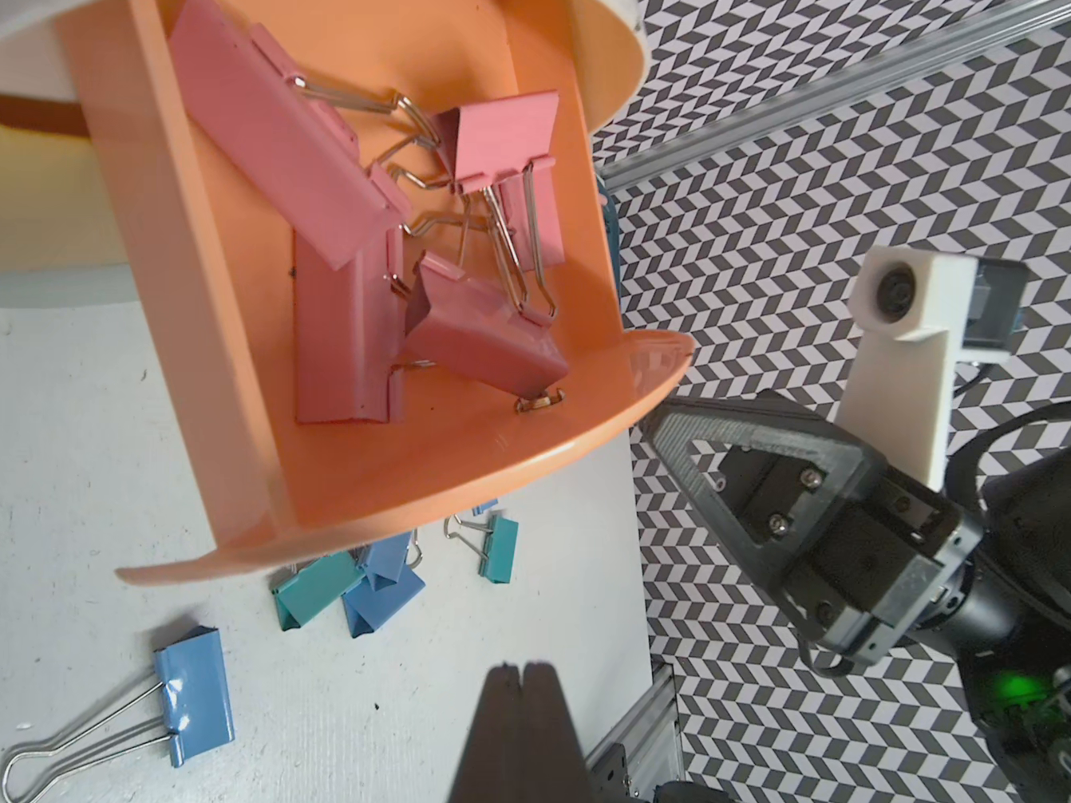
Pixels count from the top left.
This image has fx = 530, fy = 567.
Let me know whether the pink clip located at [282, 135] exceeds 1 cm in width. Yes
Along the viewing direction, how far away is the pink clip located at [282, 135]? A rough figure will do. 11 cm
